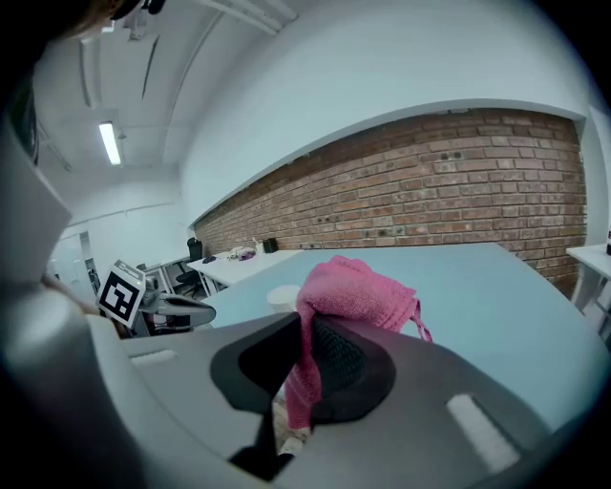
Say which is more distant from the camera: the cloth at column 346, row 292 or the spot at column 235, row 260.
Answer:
The spot at column 235, row 260
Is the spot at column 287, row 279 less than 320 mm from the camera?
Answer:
No
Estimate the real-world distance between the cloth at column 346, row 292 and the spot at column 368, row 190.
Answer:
744 mm
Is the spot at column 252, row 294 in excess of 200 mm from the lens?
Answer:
Yes
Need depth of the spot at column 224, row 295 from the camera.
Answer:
512 mm
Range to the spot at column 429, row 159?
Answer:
494 mm
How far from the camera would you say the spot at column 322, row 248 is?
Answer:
969 mm
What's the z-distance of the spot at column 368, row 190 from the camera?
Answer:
705 mm
